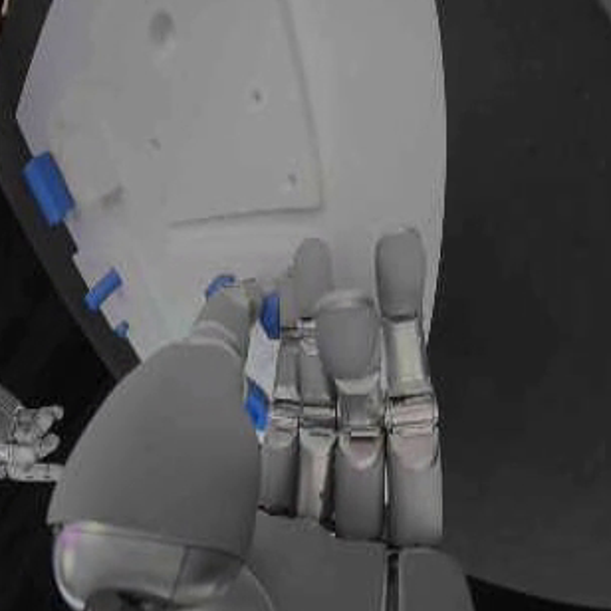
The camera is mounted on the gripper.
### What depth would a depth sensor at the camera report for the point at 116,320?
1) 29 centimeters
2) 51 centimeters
1

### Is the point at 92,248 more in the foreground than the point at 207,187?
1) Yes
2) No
2

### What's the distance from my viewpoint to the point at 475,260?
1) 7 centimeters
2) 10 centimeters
2

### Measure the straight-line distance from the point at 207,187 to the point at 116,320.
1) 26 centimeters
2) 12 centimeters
1

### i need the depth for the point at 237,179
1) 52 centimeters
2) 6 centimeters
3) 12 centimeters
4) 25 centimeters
3

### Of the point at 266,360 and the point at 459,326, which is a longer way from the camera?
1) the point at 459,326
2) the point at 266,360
2

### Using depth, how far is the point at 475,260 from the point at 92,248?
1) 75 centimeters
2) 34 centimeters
2

